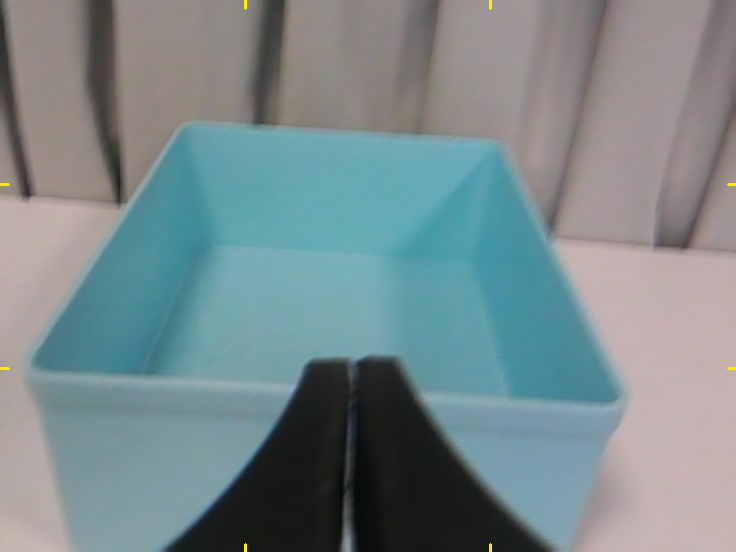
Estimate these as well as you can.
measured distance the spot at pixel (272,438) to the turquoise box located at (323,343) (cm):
42.6
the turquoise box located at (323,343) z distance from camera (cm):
51.6
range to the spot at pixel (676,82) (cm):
60.3
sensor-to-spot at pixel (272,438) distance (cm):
9.1
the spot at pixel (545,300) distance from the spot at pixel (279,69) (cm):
29.3
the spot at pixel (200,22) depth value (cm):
57.3
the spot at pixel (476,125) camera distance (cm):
62.3
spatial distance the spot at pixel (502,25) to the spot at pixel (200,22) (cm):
21.8
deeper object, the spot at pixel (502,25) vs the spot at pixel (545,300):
spot at pixel (502,25)
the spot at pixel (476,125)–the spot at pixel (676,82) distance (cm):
14.9
